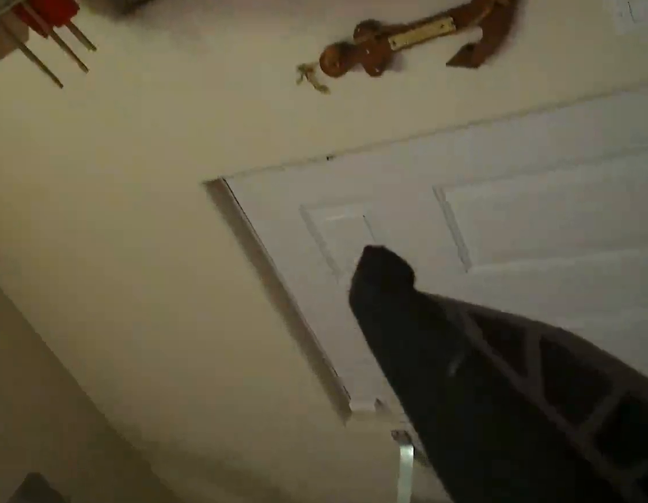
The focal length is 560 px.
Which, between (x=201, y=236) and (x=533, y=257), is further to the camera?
(x=201, y=236)

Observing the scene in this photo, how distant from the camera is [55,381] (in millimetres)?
2058

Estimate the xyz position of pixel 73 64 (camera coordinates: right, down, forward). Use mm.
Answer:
(-520, -392, 1087)

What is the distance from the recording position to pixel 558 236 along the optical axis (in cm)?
109.9

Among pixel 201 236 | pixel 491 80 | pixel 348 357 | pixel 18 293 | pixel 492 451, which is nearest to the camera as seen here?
pixel 492 451

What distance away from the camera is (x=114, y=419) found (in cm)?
226.6

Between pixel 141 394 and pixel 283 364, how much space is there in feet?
2.372

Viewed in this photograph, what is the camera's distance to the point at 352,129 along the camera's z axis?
102.0 centimetres

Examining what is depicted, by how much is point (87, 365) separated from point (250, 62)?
149.9 cm

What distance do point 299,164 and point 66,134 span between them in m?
0.578

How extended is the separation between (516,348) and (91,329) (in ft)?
6.313

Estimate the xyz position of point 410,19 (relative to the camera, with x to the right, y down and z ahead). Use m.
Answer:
(0.143, -0.346, 0.853)

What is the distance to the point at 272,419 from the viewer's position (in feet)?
5.904

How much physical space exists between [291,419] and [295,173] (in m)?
0.875

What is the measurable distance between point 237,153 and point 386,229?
1.110ft

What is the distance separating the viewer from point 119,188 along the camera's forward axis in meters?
1.313

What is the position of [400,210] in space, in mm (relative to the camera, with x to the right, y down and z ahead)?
(154, -77, 1157)

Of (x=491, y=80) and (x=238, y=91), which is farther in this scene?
(x=238, y=91)

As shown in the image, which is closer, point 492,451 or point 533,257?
point 492,451

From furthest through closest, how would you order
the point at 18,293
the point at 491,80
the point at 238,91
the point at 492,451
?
the point at 18,293, the point at 238,91, the point at 491,80, the point at 492,451

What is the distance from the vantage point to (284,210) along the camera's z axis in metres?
1.246

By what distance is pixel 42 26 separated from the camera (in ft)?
2.650

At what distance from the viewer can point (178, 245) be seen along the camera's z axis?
1.386 m
